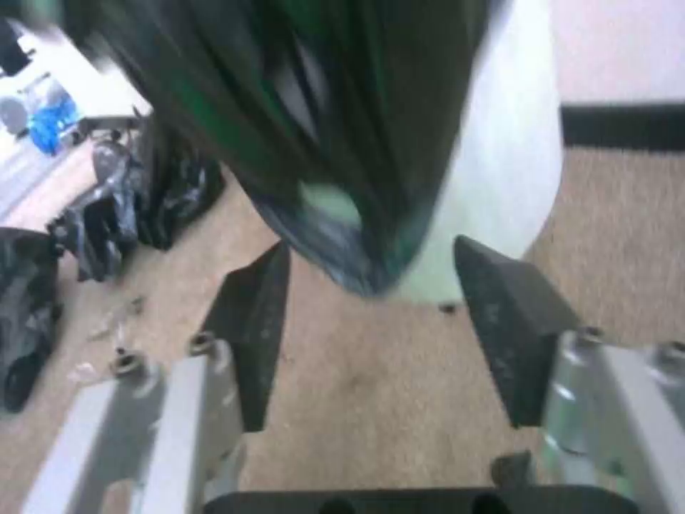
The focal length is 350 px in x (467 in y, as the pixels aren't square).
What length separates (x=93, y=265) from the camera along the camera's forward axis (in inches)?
30.14

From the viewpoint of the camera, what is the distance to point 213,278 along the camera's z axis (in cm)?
68.9

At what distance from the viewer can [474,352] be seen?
41.6 centimetres

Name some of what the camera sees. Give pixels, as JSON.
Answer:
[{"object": "trash bin", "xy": [500, 164]}]

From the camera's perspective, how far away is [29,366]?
2.422ft

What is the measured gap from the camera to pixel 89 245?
0.764 m
